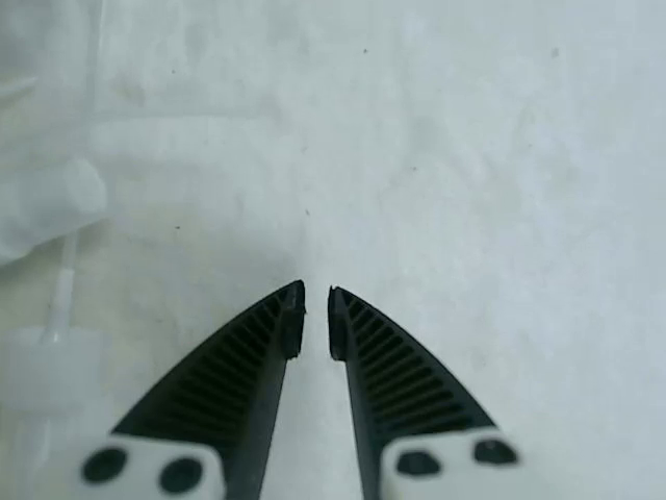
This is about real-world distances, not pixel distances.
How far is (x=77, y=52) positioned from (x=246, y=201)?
6.9 centimetres

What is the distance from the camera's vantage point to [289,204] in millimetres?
169

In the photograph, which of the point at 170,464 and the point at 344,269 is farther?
the point at 344,269

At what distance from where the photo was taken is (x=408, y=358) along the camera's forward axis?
0.106 metres

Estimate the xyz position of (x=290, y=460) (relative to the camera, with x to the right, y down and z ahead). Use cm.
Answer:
(-1.9, 7.8, 17.5)

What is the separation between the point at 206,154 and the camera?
16.4 centimetres

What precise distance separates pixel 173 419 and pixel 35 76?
0.121 m

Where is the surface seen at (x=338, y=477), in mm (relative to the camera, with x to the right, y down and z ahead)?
(-1, 86, 178)

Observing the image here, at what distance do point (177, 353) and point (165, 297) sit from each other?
0.067ft

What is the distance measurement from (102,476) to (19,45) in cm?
13.2

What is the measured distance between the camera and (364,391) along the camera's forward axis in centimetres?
9.8

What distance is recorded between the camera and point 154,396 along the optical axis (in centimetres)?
9.3

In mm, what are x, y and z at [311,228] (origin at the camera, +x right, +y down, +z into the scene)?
(-11, -8, 171)

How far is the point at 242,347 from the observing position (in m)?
0.108

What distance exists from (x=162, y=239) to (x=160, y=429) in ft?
0.301

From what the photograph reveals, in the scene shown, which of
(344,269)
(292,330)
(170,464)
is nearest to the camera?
(170,464)

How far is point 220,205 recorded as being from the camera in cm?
16.5

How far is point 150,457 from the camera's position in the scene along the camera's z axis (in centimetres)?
7.5

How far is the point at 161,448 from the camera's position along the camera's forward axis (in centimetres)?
7.7

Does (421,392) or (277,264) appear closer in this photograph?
(421,392)

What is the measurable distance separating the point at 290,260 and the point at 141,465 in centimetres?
10.2

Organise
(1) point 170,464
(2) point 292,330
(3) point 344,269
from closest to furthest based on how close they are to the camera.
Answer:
1. (1) point 170,464
2. (2) point 292,330
3. (3) point 344,269

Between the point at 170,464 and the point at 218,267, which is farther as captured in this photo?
the point at 218,267
